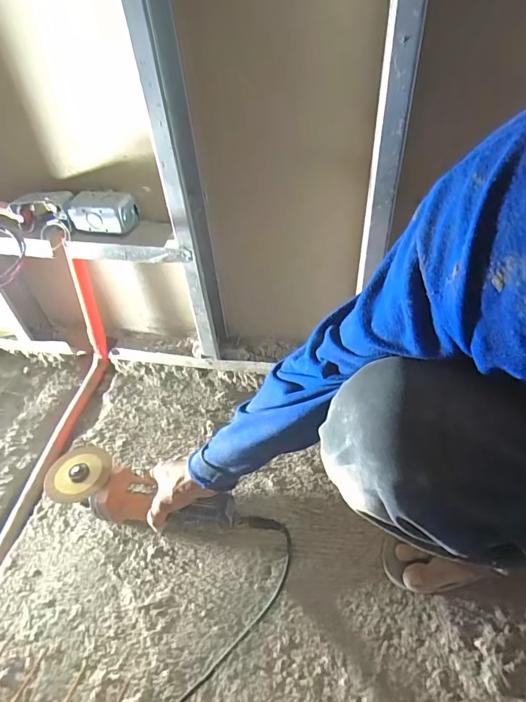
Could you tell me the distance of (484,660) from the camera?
19.68 inches

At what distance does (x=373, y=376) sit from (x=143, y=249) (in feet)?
1.533

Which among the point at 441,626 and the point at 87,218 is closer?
the point at 441,626

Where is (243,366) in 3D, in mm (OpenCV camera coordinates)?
(-37, 30, 801)

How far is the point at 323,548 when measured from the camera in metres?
0.600

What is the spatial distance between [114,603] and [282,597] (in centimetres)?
22.8

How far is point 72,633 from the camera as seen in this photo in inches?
21.58

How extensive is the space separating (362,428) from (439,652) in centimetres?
41.3

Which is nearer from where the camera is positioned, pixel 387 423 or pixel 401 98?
pixel 387 423

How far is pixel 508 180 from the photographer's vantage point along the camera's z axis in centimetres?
20.4

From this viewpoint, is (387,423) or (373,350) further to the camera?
(373,350)

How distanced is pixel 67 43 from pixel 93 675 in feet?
2.455

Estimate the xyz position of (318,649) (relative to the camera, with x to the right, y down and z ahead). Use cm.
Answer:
(6.8, 36.9, 51.8)

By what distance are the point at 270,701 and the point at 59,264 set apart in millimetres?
801

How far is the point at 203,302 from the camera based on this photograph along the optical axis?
27.44 inches

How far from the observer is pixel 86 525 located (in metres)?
0.649

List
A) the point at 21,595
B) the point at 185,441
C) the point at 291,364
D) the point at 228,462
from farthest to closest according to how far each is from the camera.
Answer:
the point at 185,441, the point at 21,595, the point at 228,462, the point at 291,364

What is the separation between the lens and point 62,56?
496mm

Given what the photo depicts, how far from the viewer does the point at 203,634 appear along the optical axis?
1.758 feet

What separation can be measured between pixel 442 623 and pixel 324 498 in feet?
0.696

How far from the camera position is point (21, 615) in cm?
56.6

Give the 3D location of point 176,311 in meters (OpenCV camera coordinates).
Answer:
(-0.177, -0.080, 0.858)

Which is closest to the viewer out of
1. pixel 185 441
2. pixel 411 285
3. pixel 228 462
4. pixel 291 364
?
pixel 411 285
